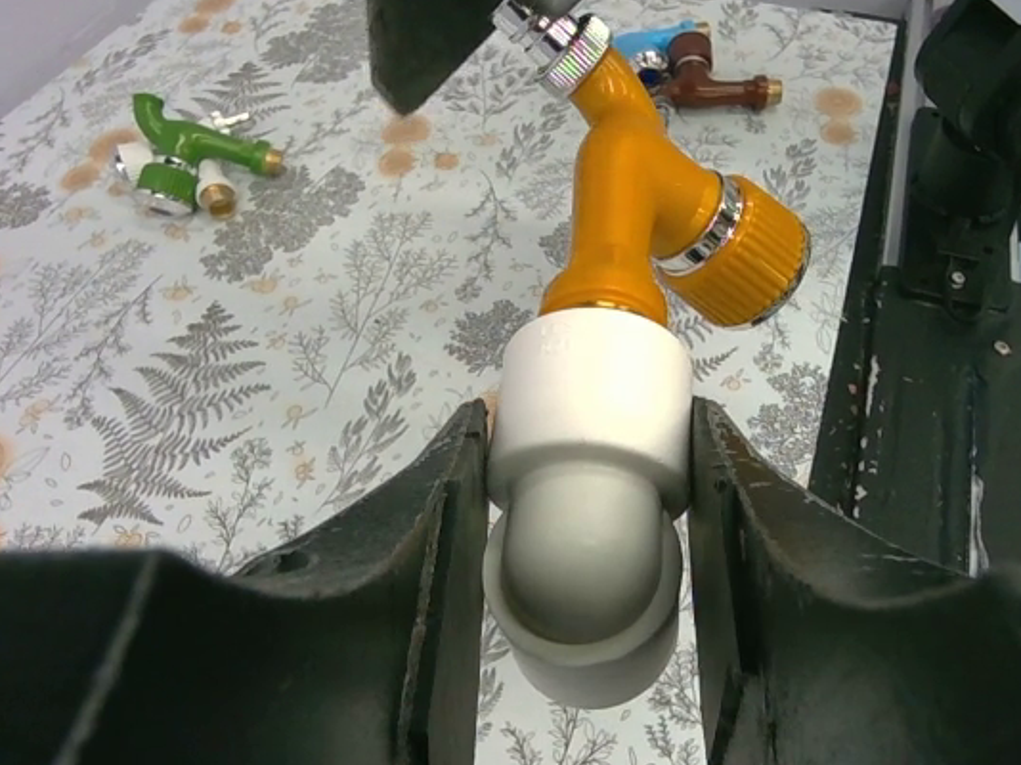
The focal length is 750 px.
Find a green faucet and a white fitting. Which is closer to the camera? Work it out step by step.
Green faucet: at (184, 140), depth ≈ 53.9 cm
White fitting: at (587, 456), depth ≈ 12.0 cm
Comparison: 12.0 < 53.9
Answer: white fitting
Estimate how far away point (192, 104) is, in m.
0.64
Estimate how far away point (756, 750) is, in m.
0.08
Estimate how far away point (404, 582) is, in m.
0.07
